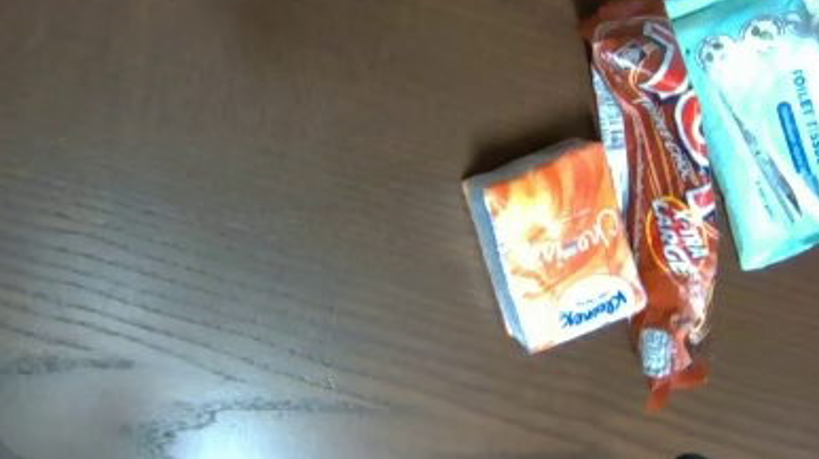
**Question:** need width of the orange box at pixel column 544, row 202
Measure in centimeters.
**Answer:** Probably around 5.3 cm.

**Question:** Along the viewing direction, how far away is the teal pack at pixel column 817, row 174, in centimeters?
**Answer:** Estimated at 25.7 cm.

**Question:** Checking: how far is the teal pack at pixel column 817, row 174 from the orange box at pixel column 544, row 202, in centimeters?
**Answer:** It's about 10.4 cm.

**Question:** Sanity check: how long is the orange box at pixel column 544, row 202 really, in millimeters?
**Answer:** I'd guess 74 mm.

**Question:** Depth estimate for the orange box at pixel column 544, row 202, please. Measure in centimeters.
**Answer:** 25.9 cm.

